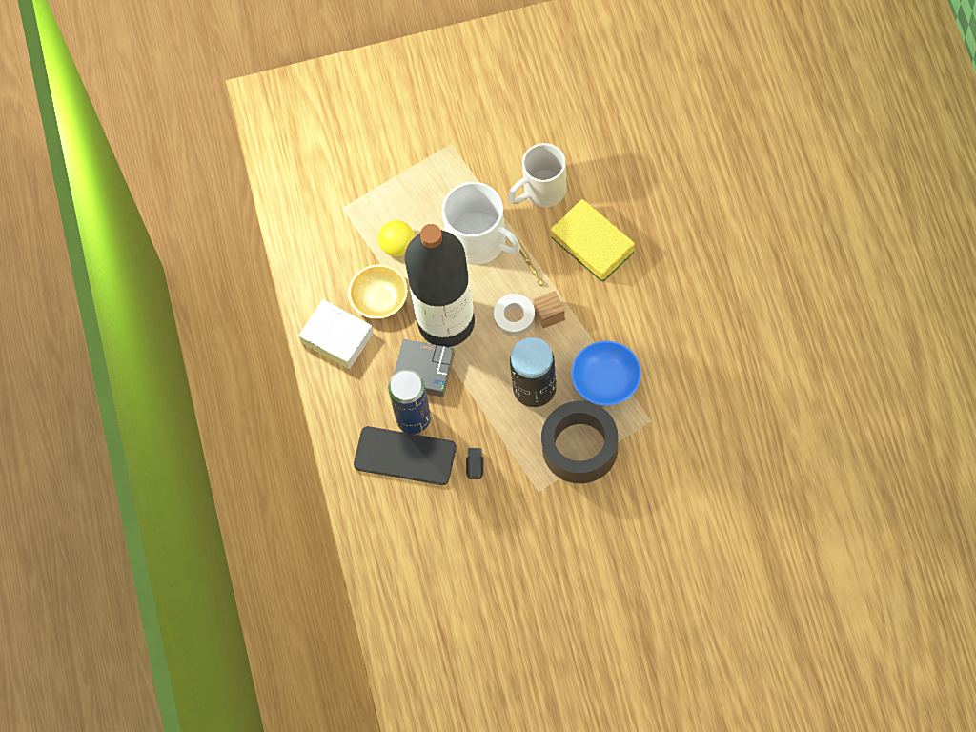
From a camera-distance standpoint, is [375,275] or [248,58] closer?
[375,275]

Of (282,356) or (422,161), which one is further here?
(282,356)

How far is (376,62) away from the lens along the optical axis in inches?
147.94

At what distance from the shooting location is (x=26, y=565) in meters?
4.124

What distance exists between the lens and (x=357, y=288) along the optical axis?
11.790ft

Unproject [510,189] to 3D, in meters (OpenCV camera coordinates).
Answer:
(0.035, -0.277, 3.659)

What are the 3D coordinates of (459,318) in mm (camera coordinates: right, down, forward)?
(-42, -70, 3484)

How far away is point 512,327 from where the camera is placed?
3.549 meters

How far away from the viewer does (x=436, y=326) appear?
11.450 ft

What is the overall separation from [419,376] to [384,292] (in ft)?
0.793

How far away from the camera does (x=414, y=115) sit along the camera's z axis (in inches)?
146.35

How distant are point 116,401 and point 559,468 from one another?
0.710 m

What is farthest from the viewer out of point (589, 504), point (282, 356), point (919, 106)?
point (282, 356)

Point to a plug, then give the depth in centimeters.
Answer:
(475,463), 347.1 centimeters

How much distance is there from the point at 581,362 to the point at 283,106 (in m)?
0.657

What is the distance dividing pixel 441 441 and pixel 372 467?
0.111 metres

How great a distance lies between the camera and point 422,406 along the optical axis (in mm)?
3431

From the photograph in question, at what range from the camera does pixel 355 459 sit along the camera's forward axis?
349.3cm
